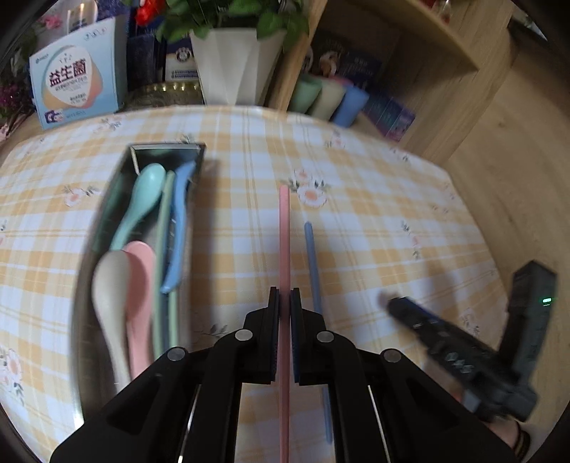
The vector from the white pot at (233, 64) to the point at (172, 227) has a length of 28 centimetres.
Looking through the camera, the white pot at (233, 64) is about 26 centimetres away.
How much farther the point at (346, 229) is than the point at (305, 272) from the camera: 5 centimetres.
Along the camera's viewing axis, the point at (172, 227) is 18 centimetres out.
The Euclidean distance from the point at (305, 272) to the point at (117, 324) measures 17 centimetres.
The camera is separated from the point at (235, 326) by 17 centimetres.
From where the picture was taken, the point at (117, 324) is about 12 centimetres away.
